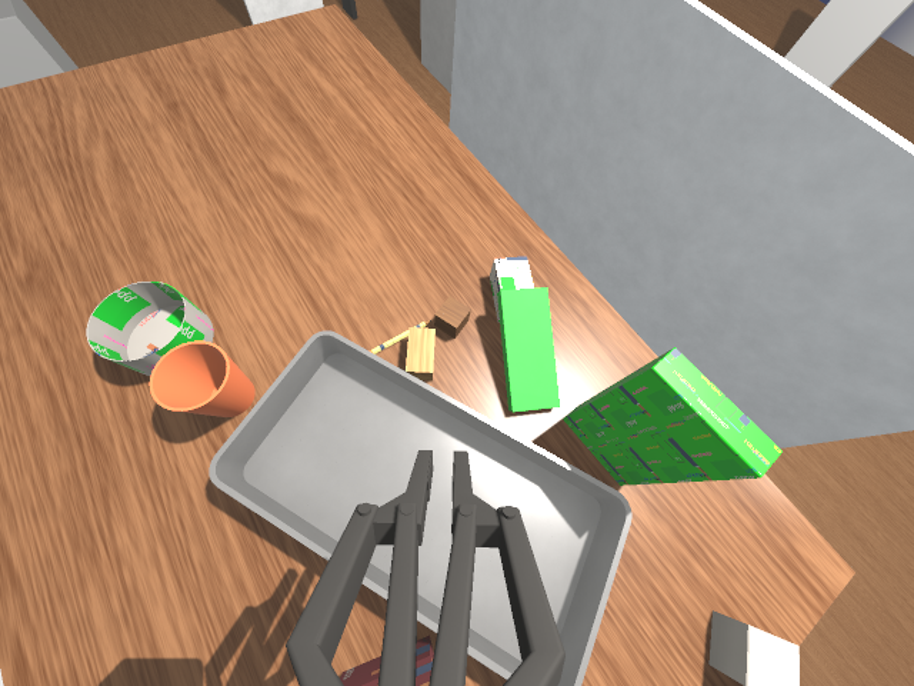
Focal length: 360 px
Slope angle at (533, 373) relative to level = 19°
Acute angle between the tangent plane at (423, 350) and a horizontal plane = 0°
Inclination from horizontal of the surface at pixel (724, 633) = 90°
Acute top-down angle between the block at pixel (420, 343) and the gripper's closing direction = 90°
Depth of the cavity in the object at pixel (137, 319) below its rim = 0.058 m
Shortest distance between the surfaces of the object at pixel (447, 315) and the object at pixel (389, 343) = 0.007 m
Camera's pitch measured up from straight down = 24°
